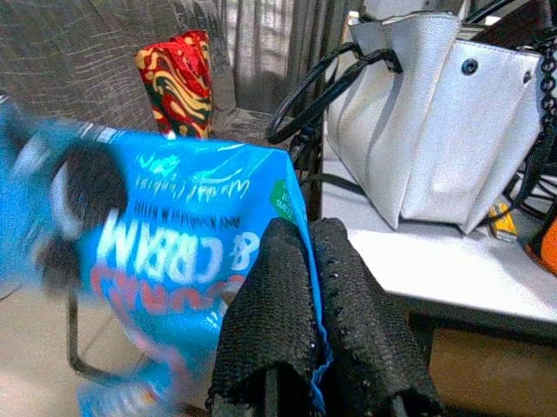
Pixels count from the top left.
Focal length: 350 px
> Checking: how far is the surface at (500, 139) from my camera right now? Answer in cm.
roughly 30.7 centimetres
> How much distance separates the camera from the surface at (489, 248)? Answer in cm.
roughly 33.6 centimetres
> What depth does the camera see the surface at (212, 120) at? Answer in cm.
roughly 121.9 centimetres
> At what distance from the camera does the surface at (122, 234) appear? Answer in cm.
roughly 12.8 centimetres
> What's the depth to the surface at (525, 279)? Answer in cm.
roughly 30.3 centimetres
